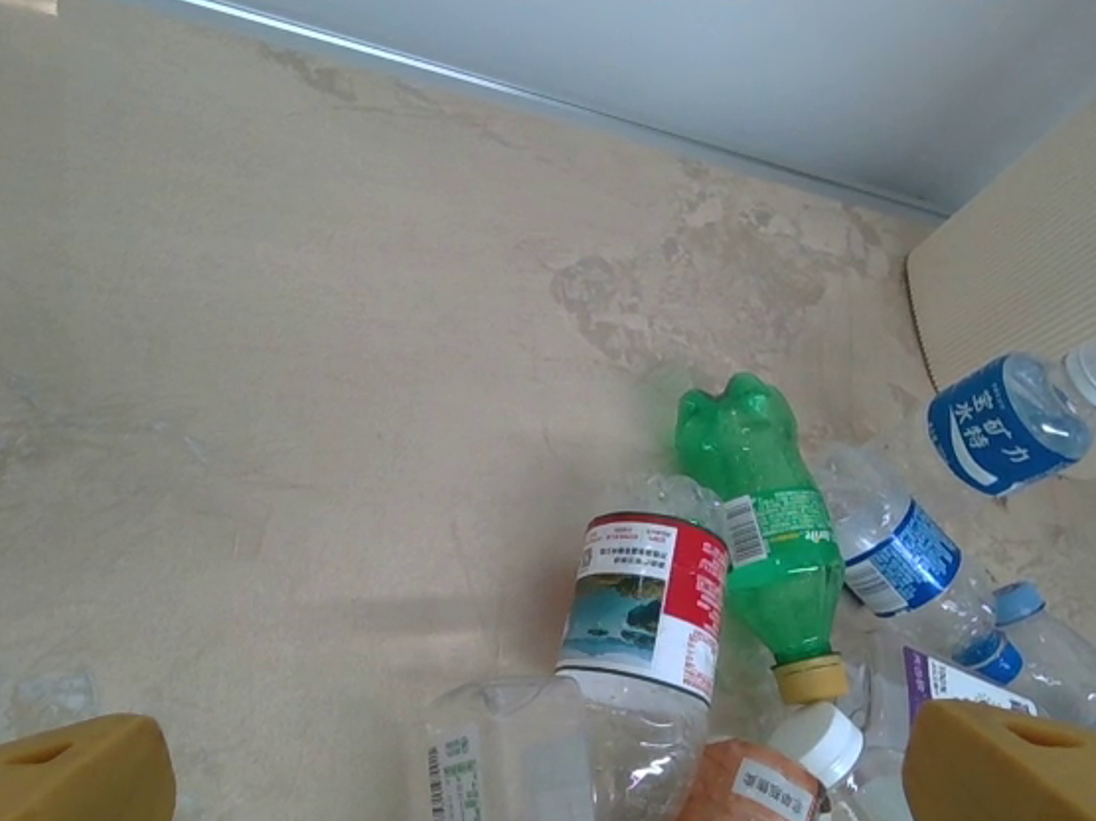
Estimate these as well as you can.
Prompt: Were the blue cap near (x=1019, y=600) swapped with the green bottle near (x=735, y=435), would the blue cap near (x=1019, y=600) move toward the right side of the frame?
Response: no

Prompt: Which is nearer the right edge of the frame, the green bottle near (x=735, y=435) or the blue cap near (x=1019, y=600)?
Response: the blue cap

